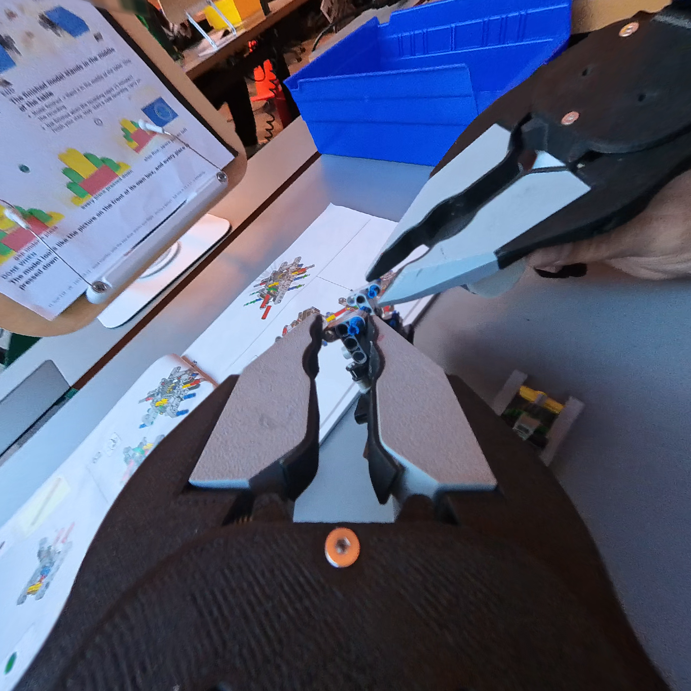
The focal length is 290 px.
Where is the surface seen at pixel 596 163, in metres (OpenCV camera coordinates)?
(0.102, -0.074, 0.118)

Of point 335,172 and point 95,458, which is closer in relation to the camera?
point 95,458

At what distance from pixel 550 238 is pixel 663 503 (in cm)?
14.8

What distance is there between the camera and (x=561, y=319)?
213mm

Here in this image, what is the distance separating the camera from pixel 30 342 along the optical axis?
4.247 ft

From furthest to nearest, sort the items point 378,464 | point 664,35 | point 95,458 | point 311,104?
point 311,104 > point 95,458 > point 664,35 > point 378,464

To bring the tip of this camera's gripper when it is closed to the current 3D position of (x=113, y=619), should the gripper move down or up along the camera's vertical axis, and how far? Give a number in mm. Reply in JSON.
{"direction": "down", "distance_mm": 55}

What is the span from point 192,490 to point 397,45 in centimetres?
66.1

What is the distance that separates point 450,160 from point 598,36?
0.072m

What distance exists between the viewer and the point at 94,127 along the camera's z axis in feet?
0.995

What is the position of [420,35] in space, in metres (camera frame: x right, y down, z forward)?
(0.113, -0.465, 0.434)

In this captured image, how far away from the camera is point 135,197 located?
0.320 m

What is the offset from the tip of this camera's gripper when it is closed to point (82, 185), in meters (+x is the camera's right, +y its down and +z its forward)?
(-0.269, -0.149, 0.145)

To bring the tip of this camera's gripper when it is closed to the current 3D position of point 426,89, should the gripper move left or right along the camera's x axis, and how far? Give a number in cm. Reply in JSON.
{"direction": "right", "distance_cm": 8.3}

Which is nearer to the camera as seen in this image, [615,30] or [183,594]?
[183,594]

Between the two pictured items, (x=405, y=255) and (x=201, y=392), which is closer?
(x=405, y=255)

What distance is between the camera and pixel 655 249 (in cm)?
14.8

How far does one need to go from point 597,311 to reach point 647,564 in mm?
152

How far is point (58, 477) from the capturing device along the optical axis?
0.857 feet

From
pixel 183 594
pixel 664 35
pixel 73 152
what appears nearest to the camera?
pixel 183 594

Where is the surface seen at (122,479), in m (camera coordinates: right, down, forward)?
(-0.186, 0.112, 0.242)

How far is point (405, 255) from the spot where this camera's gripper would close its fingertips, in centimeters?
5.6

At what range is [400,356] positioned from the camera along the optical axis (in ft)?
0.337

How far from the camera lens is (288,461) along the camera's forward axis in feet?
0.223

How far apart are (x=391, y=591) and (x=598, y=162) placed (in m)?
0.165

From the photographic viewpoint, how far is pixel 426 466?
0.067 metres

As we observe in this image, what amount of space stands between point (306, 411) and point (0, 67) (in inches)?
17.69
